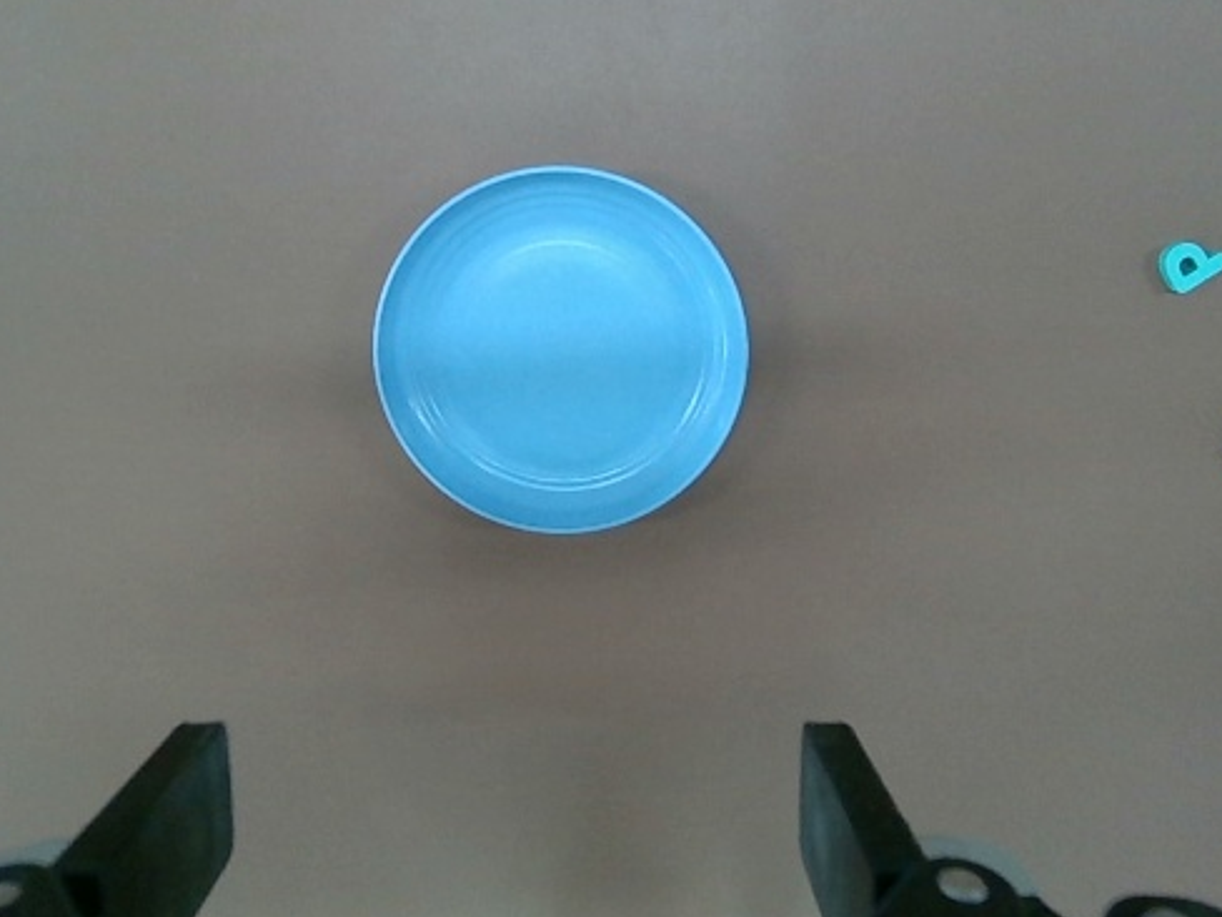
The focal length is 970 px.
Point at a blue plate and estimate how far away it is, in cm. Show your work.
Position in the image: (562, 334)
Endpoints: (430, 218), (692, 480)
Apparent size = √((692 − 430)² + (480 − 218)²) = 371 px
Real size ≈ 19.5 cm
Depth = focal length × real size ÷ apparent size = 970 × 19.5 ÷ 371 = 51.0 cm
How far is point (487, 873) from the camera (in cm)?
60.9
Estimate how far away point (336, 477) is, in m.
0.55
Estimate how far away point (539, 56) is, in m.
0.50
